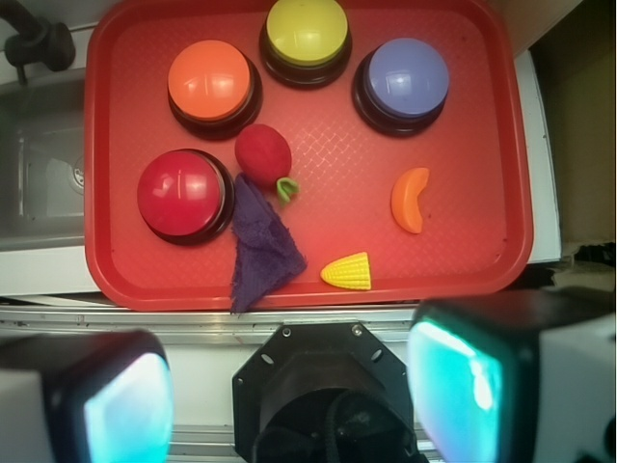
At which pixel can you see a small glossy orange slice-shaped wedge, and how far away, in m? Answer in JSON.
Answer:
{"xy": [411, 201], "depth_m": 0.283}

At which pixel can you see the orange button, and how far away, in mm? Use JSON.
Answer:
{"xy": [209, 82], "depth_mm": 263}

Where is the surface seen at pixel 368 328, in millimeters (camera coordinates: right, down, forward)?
(68, 83, 286)

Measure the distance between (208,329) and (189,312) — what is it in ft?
0.08

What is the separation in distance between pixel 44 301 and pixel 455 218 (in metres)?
0.40

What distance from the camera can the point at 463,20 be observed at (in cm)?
30.4

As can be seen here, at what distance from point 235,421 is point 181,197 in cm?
19.6

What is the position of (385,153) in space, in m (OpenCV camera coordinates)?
(0.087, -0.078, 0.299)

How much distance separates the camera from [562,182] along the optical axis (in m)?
0.31

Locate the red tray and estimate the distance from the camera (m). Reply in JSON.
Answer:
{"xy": [482, 193], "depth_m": 0.300}

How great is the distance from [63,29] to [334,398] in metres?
0.41

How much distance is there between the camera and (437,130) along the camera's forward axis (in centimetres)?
30.1

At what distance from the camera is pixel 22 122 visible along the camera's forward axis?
0.30m

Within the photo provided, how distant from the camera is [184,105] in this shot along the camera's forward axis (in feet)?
0.87

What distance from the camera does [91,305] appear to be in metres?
0.29

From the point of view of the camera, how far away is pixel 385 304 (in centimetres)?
29.0

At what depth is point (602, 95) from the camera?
0.840ft
